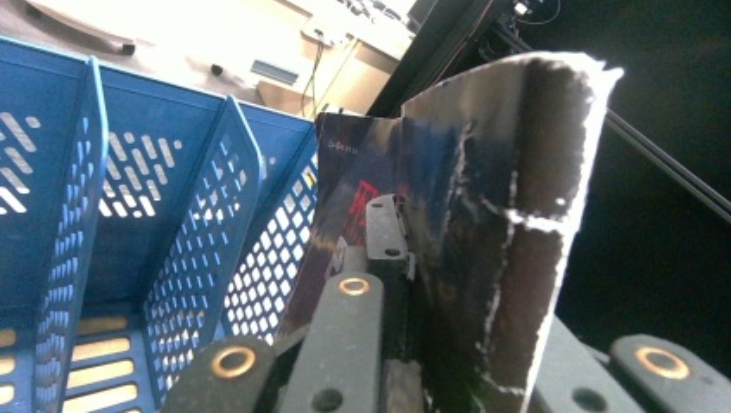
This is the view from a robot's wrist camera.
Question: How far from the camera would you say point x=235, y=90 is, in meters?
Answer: 2.166

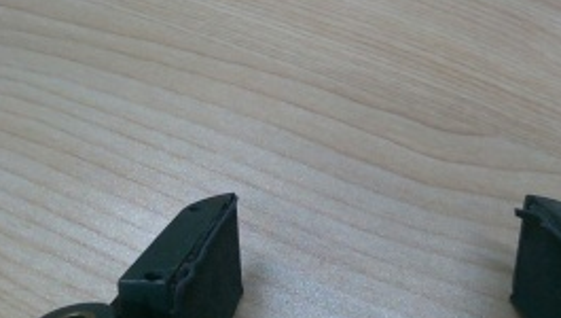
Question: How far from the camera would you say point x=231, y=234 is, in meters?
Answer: 0.087

